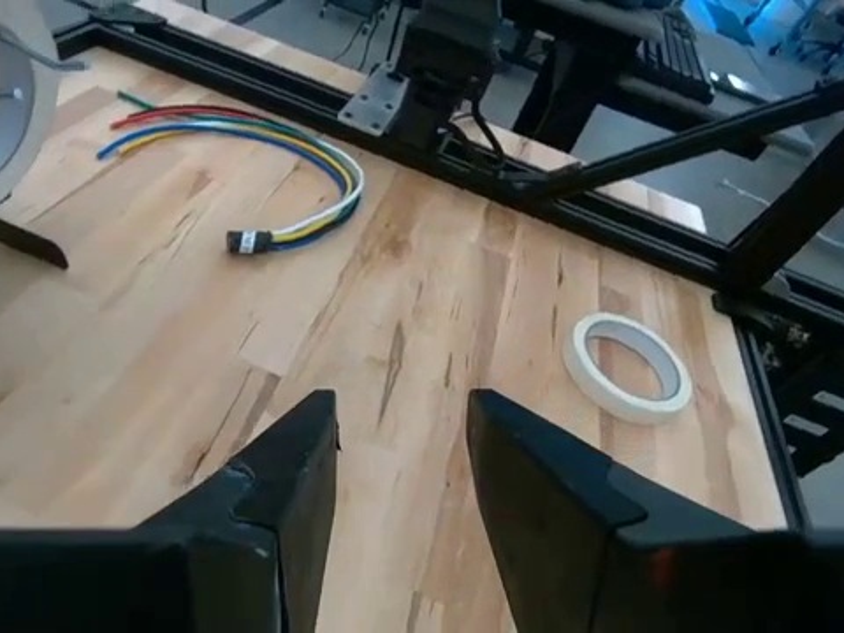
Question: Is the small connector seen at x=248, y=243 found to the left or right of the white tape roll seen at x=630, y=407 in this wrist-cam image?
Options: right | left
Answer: left

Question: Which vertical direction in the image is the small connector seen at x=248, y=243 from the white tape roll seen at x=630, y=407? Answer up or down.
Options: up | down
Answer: up

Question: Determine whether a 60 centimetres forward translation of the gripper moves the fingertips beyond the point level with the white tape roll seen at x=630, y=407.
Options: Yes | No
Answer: Yes

